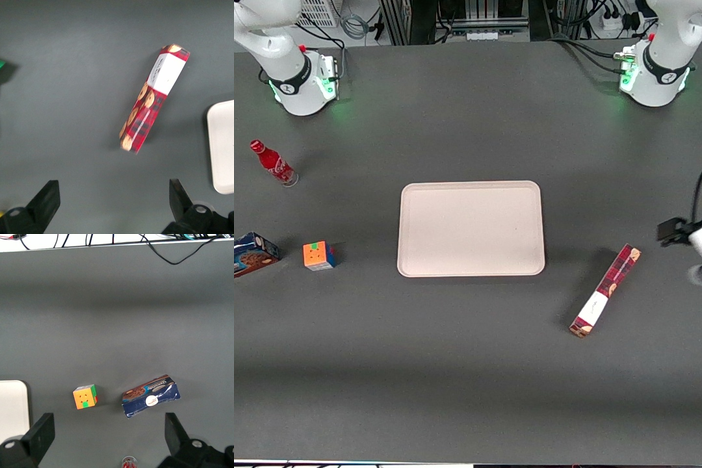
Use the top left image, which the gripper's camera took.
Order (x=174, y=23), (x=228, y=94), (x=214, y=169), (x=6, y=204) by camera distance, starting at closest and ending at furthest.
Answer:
(x=174, y=23) → (x=228, y=94) → (x=214, y=169) → (x=6, y=204)

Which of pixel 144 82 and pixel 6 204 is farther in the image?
pixel 6 204

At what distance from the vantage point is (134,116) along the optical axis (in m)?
0.412

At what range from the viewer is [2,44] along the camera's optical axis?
1.450ft

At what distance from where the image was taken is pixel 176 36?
431mm

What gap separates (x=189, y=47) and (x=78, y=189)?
46.7 centimetres

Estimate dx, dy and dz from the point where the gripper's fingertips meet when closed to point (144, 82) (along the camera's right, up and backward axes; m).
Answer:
(0.071, 0.138, -0.292)

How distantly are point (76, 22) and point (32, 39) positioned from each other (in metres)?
0.107

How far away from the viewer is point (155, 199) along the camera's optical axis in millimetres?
529

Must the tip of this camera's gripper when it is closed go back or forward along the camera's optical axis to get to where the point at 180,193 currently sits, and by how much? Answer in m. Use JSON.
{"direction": "back", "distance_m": 0.045}

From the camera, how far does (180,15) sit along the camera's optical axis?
0.419m

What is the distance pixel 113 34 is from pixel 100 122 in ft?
0.684

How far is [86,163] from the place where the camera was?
1.664 ft

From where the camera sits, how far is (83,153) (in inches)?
19.71

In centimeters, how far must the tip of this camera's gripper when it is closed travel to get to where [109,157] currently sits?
34.4

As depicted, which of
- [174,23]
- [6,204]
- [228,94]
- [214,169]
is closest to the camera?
[174,23]

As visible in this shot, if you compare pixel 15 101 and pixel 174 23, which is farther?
pixel 15 101

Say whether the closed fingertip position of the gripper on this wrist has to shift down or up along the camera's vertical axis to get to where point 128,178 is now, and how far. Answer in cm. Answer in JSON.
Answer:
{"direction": "down", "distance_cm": 11.5}

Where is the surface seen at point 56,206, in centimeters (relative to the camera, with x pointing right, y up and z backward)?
(-4.6, -6.8, -14.4)

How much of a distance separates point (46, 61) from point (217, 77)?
41.0cm

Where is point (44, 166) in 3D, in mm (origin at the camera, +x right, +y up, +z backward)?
(-194, -131, -511)

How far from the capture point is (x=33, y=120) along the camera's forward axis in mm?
482

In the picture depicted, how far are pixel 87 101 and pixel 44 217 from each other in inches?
14.29

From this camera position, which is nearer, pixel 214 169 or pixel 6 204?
pixel 214 169

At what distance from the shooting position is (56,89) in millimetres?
464

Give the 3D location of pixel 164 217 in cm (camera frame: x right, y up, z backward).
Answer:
(14.0, -29.5, -54.3)

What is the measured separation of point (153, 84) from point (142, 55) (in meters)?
0.102
